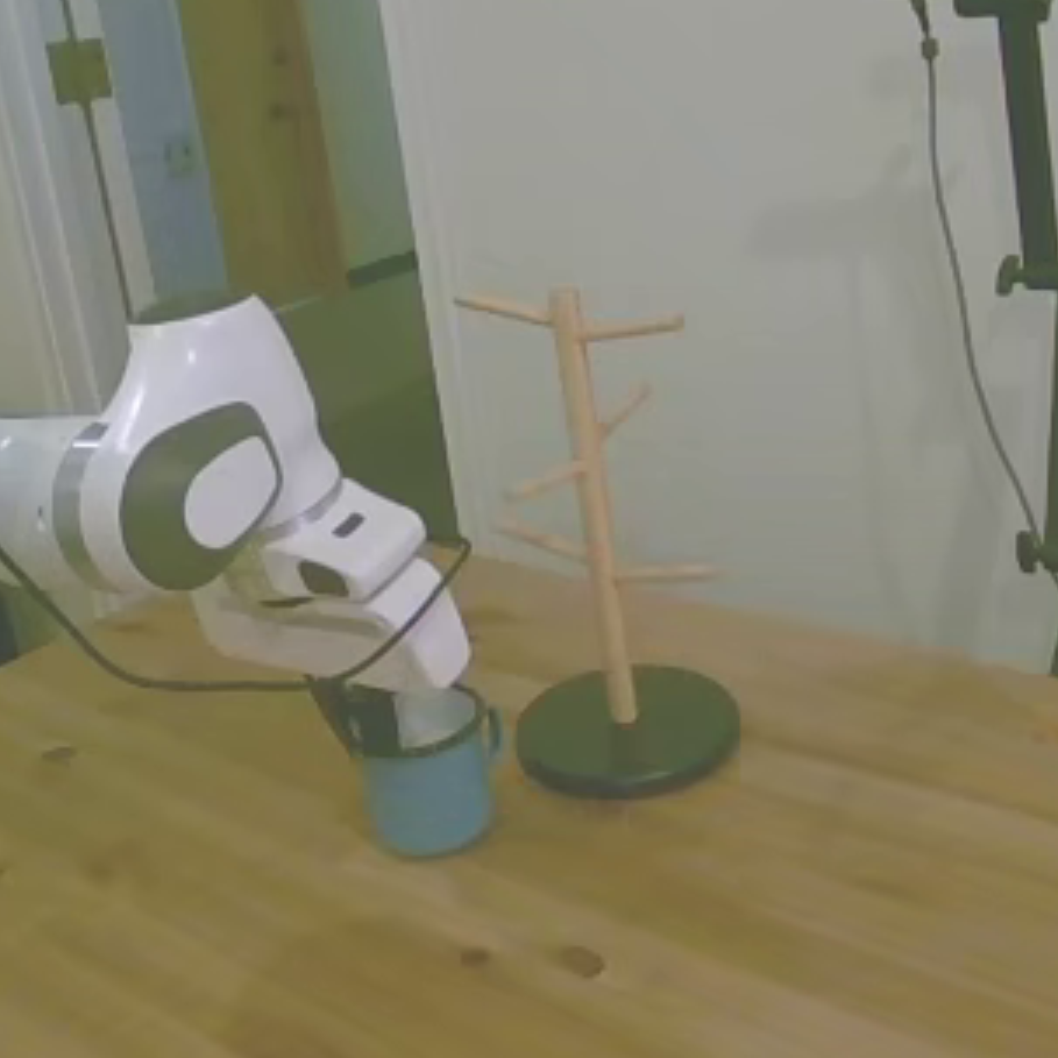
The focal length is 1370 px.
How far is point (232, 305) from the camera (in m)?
0.740
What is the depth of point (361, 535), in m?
0.777
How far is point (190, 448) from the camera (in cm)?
68.6
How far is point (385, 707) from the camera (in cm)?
87.0
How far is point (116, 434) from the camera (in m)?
0.692
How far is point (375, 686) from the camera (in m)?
0.856
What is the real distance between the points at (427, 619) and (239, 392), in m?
0.169
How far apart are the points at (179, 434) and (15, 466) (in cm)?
9.6
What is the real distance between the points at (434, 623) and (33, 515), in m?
0.228
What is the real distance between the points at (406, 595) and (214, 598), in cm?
16.6
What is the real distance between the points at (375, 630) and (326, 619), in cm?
3.9
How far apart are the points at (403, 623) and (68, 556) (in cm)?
18.5
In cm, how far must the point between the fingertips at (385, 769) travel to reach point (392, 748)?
2.1
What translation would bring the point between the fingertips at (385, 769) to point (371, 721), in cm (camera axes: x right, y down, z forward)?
-0.5, -4.2, -3.8
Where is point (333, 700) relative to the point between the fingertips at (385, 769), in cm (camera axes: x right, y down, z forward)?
-3.1, -5.3, -2.8
